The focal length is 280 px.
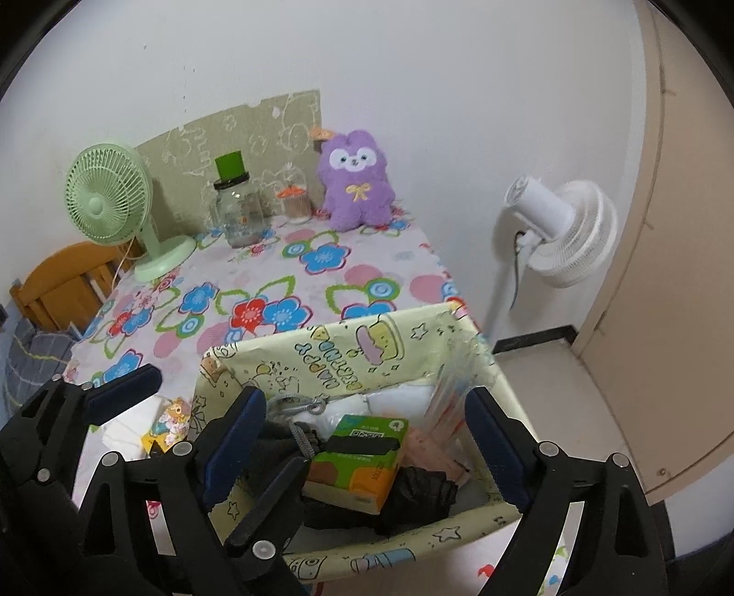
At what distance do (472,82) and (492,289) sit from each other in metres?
0.637

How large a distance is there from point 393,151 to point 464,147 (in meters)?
0.172

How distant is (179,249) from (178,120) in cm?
30.5

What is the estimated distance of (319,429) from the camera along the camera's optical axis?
207mm

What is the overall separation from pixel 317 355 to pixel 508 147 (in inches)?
27.30

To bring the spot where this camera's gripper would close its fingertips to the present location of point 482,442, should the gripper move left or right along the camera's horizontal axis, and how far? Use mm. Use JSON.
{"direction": "right", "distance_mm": 42}

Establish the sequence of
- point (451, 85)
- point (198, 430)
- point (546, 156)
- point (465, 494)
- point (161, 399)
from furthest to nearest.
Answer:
point (546, 156) → point (451, 85) → point (161, 399) → point (465, 494) → point (198, 430)

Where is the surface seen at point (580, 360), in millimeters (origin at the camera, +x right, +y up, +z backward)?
(1027, -216, -1045)

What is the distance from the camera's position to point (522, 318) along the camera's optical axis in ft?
3.375

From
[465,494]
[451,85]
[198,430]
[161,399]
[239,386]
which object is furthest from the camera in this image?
[451,85]

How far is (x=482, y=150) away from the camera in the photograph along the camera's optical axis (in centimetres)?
55.9

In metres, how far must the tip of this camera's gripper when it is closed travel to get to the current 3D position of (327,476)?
0.068

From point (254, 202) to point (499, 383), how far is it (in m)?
0.509

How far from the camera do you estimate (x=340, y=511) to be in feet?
0.484

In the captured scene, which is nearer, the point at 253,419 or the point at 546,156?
the point at 253,419

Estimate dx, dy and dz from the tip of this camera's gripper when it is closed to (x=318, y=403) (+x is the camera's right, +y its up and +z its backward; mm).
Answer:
(-39, -37, -95)

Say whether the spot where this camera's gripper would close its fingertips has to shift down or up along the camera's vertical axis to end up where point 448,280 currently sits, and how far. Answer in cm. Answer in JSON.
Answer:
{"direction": "up", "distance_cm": 8.5}

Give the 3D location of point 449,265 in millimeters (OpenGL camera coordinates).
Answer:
(244, 142, -782)

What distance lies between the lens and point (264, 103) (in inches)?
17.37

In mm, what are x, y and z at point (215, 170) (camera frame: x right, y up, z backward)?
(-339, 328, -519)

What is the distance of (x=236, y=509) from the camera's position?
13.9 cm

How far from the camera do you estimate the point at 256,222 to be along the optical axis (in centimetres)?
49.9

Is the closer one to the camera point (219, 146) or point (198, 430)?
point (198, 430)

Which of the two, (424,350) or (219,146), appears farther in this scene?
(219,146)

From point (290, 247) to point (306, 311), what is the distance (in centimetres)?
18.6

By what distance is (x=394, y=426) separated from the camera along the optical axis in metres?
0.185

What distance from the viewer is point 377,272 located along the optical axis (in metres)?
0.408
